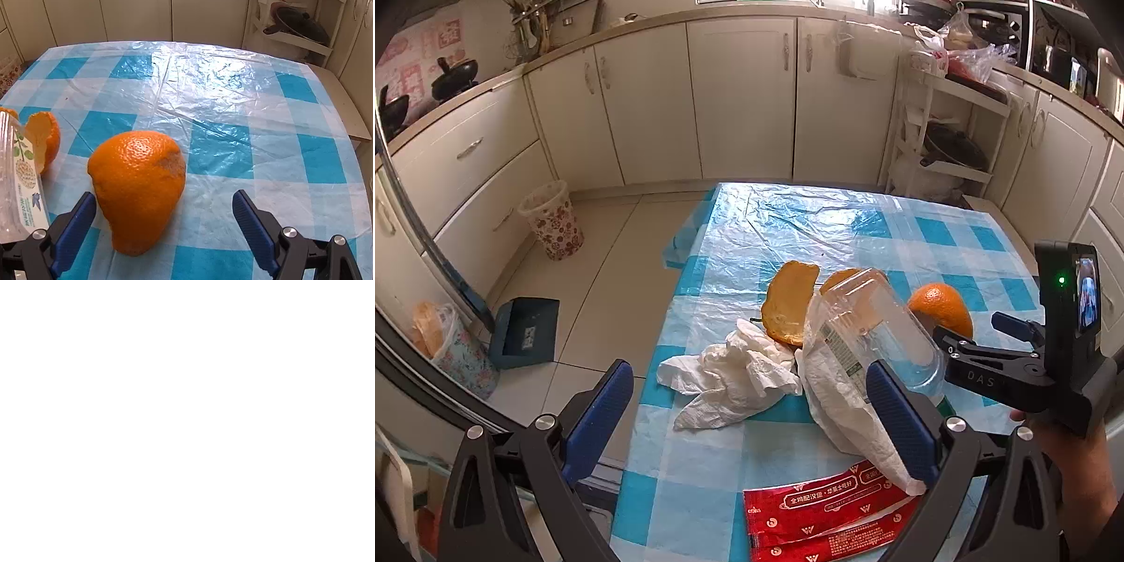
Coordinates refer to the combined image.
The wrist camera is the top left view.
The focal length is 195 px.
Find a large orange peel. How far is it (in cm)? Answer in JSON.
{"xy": [137, 187], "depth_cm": 10.7}
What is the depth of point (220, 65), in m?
0.240
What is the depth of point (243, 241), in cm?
11.6
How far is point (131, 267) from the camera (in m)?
0.109
